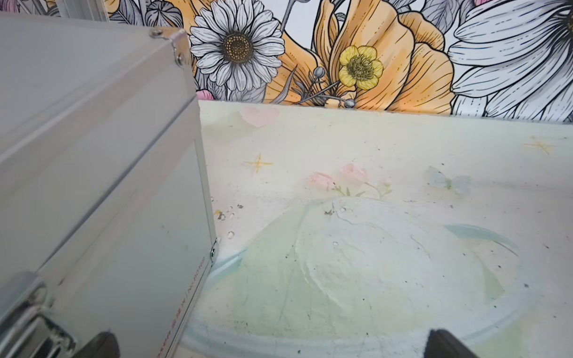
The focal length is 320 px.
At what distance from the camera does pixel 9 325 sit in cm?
8.3

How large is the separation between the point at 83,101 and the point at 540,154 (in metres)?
0.439

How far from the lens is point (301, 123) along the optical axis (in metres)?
0.393

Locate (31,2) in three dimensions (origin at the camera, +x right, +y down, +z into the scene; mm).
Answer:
(-286, -186, 343)

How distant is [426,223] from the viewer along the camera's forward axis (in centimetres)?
28.1

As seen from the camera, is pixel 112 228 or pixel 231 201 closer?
pixel 112 228

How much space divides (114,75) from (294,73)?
35.0 cm

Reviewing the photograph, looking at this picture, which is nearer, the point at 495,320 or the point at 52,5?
the point at 495,320

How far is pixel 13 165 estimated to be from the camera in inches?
3.33

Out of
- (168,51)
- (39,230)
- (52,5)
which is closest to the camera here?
(39,230)

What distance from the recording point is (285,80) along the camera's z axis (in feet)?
1.473

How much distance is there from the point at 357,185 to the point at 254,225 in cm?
11.1

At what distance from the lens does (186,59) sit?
0.153m

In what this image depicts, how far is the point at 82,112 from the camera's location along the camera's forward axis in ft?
0.339

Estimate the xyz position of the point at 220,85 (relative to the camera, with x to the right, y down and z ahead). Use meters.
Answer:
(-0.097, -0.129, 0.460)

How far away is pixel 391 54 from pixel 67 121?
1.321 ft

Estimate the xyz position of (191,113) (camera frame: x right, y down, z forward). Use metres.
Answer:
(-0.050, -0.032, 0.165)

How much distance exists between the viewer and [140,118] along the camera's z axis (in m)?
0.128

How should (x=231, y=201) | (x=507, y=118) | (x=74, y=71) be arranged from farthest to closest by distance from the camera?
(x=507, y=118)
(x=231, y=201)
(x=74, y=71)

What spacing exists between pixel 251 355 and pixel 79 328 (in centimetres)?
11.0

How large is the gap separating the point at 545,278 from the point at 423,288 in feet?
0.315

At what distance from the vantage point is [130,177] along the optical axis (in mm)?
127

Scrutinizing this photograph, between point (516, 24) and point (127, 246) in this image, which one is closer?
point (127, 246)
